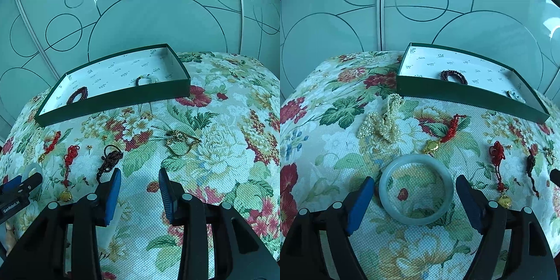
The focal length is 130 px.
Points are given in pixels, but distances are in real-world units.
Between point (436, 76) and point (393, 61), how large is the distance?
119 mm

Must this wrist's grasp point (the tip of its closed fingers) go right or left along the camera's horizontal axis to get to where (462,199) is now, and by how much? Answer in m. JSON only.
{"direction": "right", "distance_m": 0.040}

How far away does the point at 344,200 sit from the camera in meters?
0.07

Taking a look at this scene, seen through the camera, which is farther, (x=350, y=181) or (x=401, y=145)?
(x=401, y=145)

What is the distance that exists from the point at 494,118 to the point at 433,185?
0.15 metres

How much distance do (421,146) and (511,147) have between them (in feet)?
0.44

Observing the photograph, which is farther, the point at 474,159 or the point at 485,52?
the point at 485,52

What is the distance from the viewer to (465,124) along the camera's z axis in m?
0.17

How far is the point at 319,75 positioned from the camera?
0.23 metres

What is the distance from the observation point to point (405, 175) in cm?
12.7

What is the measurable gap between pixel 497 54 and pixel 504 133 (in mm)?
343

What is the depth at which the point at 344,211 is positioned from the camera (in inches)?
2.51

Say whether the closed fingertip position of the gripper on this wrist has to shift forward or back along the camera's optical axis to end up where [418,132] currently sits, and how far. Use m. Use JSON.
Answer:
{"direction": "forward", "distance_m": 0.028}

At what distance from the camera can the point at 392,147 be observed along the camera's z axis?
0.14 meters

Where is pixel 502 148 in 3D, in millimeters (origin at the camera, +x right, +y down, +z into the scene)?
(107, 10, 146)

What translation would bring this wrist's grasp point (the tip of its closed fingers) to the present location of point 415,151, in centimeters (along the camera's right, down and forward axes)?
(-0.1, -2.6, 1.3)

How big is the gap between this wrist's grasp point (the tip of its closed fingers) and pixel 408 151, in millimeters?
30

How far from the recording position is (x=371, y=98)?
0.611ft

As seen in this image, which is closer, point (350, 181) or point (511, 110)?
point (350, 181)

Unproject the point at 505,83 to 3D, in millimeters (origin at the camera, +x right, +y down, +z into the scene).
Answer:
(233, -153, 279)

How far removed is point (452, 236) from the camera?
0.314ft

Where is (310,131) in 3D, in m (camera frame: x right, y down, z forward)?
(-0.160, -0.014, 0.143)

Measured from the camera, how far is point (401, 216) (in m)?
0.10

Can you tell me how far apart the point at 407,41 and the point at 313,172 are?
41.8cm

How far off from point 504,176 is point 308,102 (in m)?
0.34

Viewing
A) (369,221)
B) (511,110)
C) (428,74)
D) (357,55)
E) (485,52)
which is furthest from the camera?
(485,52)

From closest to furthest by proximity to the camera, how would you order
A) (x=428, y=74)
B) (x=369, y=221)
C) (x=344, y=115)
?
(x=369, y=221)
(x=344, y=115)
(x=428, y=74)
